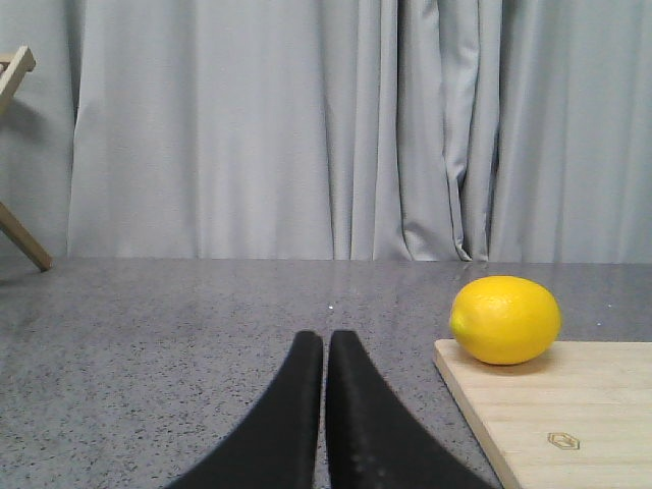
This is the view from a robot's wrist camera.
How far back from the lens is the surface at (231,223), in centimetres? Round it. 74 centimeters
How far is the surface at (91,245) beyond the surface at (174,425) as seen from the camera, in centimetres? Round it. 39 centimeters
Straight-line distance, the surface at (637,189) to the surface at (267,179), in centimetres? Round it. 55 centimeters
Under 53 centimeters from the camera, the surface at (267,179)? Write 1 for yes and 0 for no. 0
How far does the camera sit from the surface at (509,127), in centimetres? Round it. 72 centimeters
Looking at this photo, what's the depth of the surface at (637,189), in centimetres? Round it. 75 centimeters
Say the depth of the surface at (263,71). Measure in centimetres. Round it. 69 centimeters
